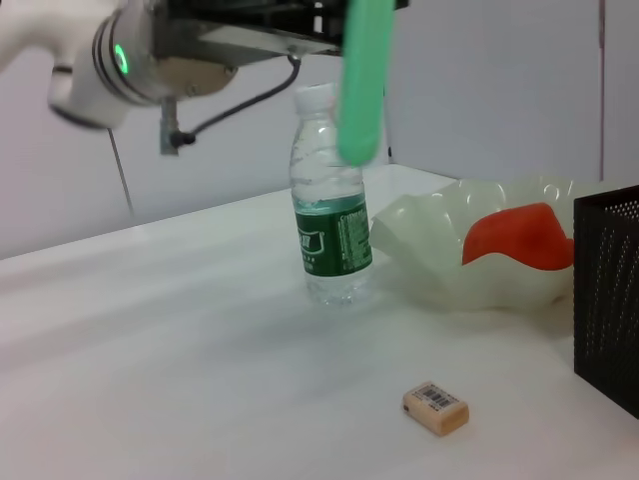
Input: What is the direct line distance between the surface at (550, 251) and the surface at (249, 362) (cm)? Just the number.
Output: 23.7
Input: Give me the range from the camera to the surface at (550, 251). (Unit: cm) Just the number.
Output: 45.1
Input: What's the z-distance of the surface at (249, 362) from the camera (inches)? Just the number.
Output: 17.3
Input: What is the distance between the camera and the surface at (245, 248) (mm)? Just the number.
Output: 683
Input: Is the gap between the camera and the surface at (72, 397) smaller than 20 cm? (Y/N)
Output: N
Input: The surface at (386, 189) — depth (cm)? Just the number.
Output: 83.6
